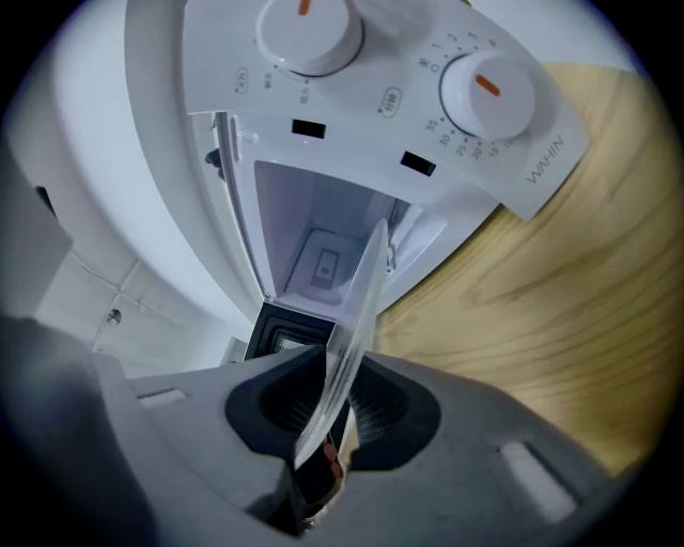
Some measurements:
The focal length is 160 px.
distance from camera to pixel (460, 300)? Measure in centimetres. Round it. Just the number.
15

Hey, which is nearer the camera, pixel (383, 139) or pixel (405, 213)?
pixel (383, 139)

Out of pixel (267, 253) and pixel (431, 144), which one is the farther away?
pixel (267, 253)

